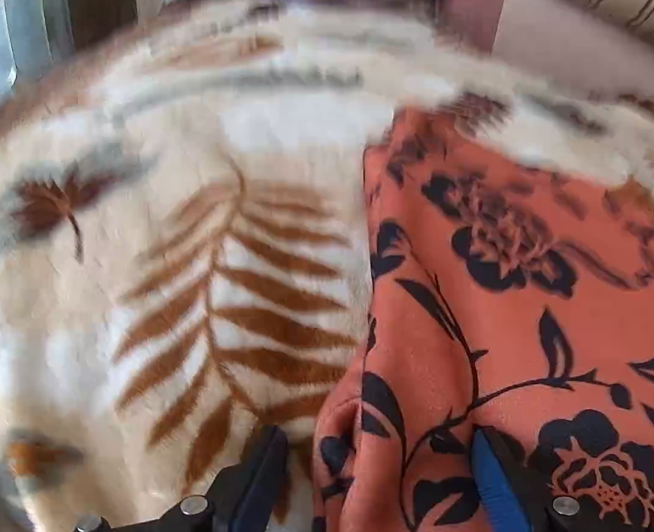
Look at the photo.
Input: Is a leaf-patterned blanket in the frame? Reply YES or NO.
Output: YES
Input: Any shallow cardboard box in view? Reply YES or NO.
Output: NO
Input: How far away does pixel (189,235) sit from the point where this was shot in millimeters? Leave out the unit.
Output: 162
